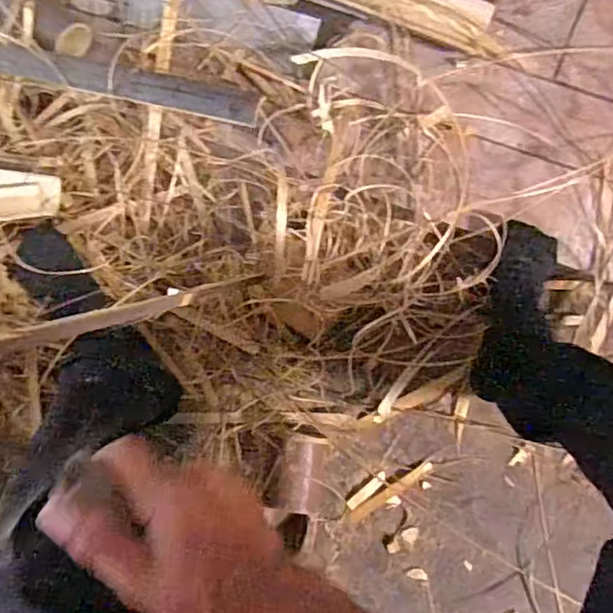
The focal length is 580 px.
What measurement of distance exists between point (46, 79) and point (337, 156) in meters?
0.465

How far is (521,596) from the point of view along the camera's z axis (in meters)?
0.794

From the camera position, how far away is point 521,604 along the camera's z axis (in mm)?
793

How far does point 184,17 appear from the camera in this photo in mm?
789

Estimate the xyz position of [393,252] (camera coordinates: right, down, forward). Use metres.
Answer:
(0.110, -0.070, 0.768)

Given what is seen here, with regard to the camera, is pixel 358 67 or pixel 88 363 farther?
pixel 358 67

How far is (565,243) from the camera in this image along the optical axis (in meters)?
0.808

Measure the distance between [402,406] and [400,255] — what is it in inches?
8.40

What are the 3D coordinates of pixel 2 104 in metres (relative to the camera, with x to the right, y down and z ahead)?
(-0.455, -0.302, 0.822)

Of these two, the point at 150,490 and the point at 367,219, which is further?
the point at 367,219

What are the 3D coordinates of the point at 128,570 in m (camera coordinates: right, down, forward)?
(-0.091, 0.134, 0.286)

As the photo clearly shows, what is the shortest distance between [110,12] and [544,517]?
0.962m

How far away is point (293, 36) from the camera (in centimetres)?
83.2

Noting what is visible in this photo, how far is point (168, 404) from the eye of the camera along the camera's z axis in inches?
31.69

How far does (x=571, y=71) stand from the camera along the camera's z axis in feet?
2.684

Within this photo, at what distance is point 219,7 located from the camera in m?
0.967

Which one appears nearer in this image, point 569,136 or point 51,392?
point 51,392

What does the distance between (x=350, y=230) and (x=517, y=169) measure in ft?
0.800

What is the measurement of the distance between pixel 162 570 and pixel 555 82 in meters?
0.796

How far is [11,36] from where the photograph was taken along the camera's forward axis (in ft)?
2.590

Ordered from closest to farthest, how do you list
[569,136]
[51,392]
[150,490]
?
[150,490] → [51,392] → [569,136]

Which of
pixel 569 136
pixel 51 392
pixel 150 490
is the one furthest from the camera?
pixel 569 136

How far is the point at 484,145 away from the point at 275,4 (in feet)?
1.195
